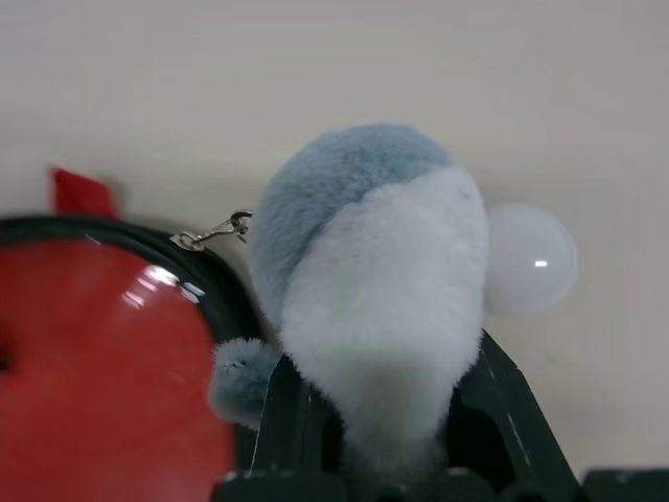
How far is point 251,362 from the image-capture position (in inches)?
3.09

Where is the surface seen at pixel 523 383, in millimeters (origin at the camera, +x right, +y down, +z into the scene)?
(31, 21, 65)

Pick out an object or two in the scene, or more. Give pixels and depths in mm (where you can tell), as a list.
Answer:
- grey-and-white plush toy (366, 263): 61 mm
- small metal clasp (214, 231)
- small white ball (532, 263)

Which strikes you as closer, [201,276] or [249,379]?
[249,379]

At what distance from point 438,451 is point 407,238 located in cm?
3.2

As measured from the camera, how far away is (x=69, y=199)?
0.578ft

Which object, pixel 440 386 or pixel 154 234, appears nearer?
pixel 440 386

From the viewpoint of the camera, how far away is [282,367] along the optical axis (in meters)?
0.07

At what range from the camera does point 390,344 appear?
59mm

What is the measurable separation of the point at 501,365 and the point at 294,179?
0.154 feet

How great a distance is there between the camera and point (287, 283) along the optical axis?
0.07 meters

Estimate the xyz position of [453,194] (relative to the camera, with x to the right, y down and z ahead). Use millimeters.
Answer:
(20, -9, 66)

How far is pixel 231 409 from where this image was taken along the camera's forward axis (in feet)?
0.26

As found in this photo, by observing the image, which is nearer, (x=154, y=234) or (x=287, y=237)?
(x=287, y=237)

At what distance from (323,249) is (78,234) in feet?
0.44

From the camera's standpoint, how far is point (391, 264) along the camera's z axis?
2.39 inches

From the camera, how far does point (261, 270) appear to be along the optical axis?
2.93 inches
